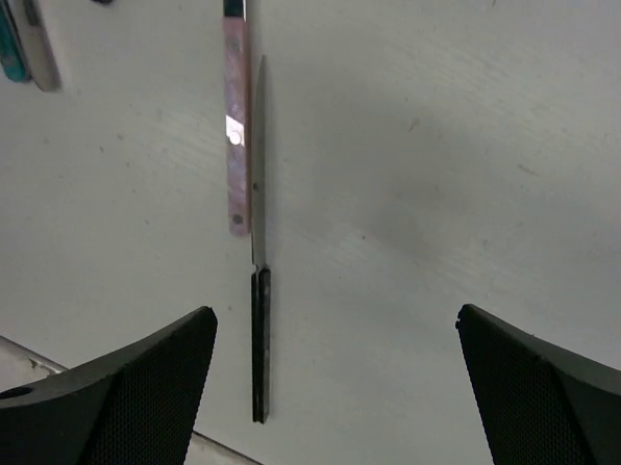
**Considering only the image, should the dark-handled knife @ (x=259, y=354) be slid left or right to align with the gripper?**
Right.

**Regarding the picture, is the dark-handled knife @ (x=259, y=354) down or up from the pink-handled spoon @ (x=236, y=125)?**
Down.

**do the fingertips overshoot the dark-handled knife @ (x=259, y=354) when the gripper goes 7 cm forward?**
Yes.

**If the robot moves its gripper to the left, does the gripper head away from the pink-handled spoon @ (x=236, y=125)?**
No.

